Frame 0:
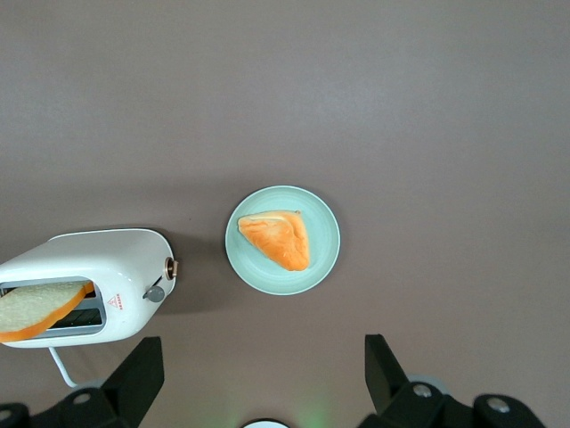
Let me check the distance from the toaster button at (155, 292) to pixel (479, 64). 63.1 cm
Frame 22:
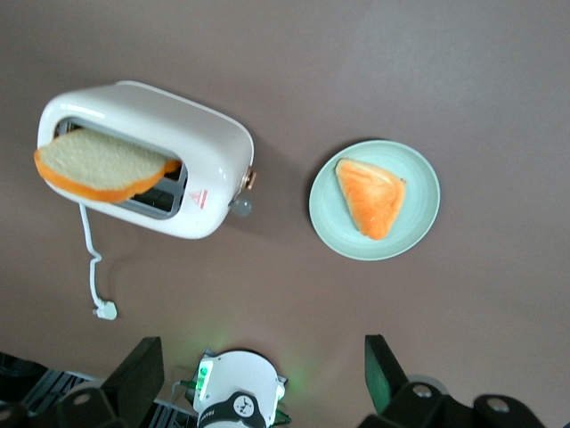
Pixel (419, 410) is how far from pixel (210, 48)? 51.1 cm
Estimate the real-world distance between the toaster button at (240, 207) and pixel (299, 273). 25.2 cm
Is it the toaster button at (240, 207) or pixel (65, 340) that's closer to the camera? The toaster button at (240, 207)
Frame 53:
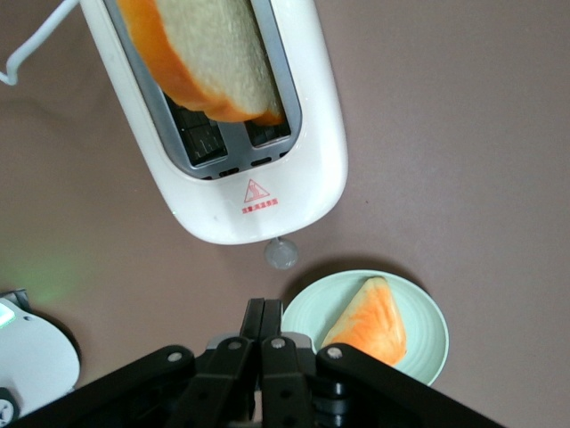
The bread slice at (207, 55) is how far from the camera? 15.6 cm
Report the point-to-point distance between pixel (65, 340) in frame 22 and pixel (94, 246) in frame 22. 26.4 cm
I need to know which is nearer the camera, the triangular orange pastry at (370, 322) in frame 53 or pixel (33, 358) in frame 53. The triangular orange pastry at (370, 322) in frame 53
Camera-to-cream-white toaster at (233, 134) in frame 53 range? 21.5 cm
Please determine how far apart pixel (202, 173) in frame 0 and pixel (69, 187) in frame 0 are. 24.0 cm
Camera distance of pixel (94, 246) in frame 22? 63.1 cm
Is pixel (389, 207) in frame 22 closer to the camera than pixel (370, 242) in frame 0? Yes
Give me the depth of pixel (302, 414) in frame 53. 7.4 cm
